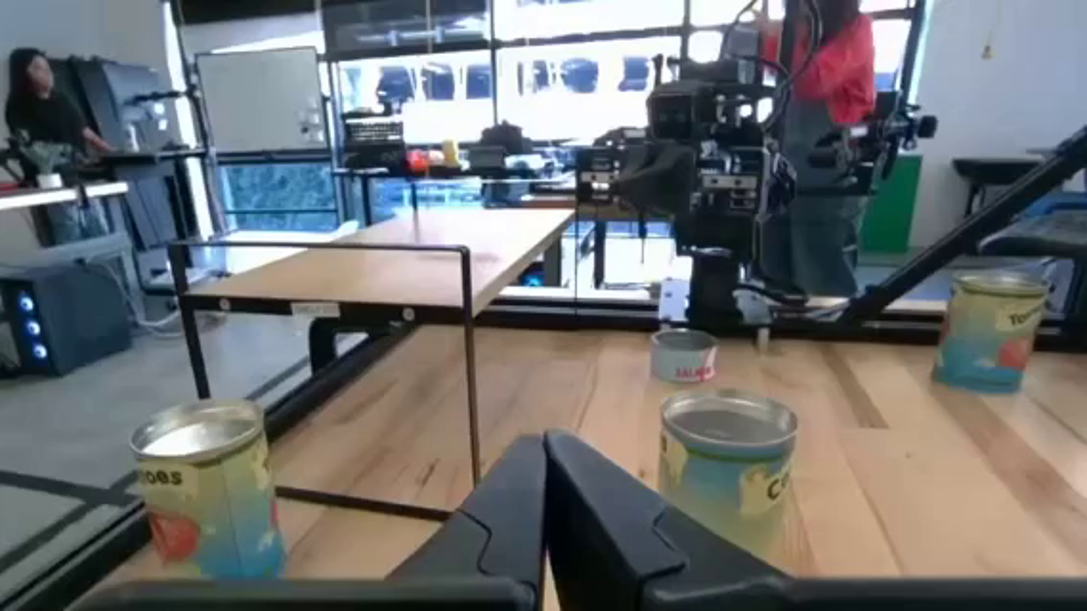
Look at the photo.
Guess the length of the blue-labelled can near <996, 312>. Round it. about 10 centimetres
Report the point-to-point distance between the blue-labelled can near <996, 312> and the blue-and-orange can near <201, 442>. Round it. about 62 centimetres
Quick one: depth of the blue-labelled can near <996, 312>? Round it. about 52 centimetres
